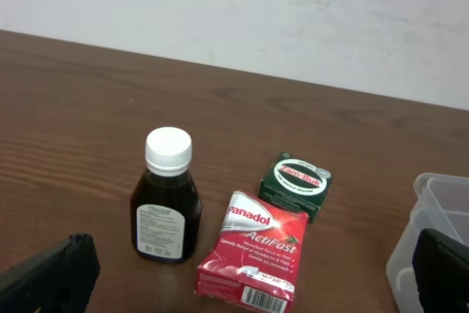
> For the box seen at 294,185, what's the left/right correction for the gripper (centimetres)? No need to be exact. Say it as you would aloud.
right: five centimetres
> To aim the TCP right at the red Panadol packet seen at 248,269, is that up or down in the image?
down
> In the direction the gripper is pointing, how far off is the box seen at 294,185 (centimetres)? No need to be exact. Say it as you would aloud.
twenty centimetres
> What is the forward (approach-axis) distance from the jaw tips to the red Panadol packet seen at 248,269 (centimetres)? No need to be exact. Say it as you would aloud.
ten centimetres
